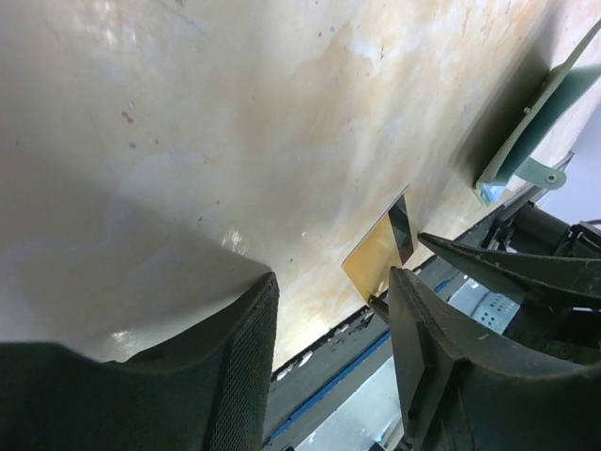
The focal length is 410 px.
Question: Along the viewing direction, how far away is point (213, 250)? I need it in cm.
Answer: about 11.8 cm

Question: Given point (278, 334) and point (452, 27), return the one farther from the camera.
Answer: point (278, 334)

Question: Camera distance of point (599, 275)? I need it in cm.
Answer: about 16.7 cm

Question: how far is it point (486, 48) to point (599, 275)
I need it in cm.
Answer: about 11.4 cm

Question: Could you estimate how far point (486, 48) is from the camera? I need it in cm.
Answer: about 17.8 cm

